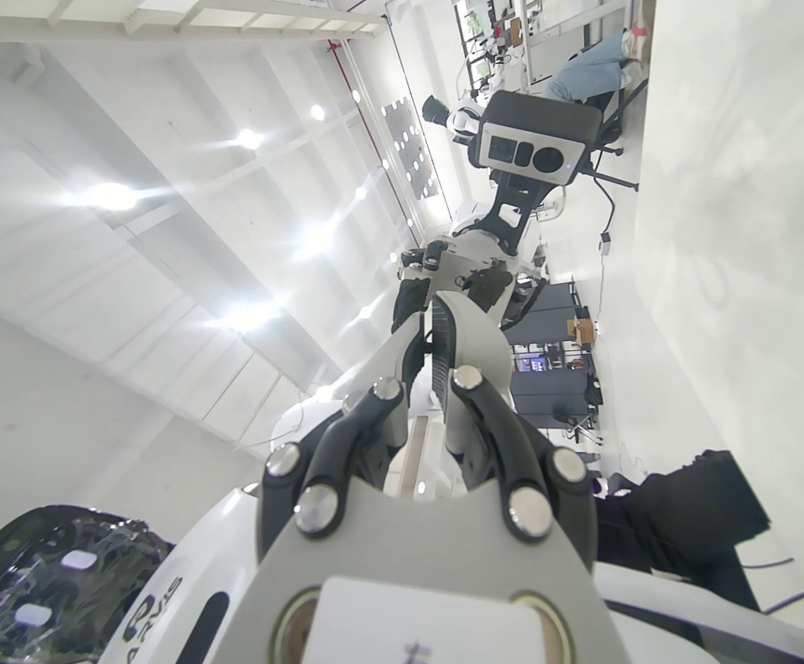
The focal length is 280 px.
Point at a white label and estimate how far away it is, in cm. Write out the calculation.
Location: (364, 621)
Opposite edges: (314, 620), (539, 620)
Span in pixels = 539 - 314 = 225 px
Physical span ≈ 3.7 cm
Distance = focal length · physical span / span in pixels = 280 · 3.7 / 225 = 4.6 cm
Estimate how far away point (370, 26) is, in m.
5.76
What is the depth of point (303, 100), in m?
5.13
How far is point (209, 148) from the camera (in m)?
3.97
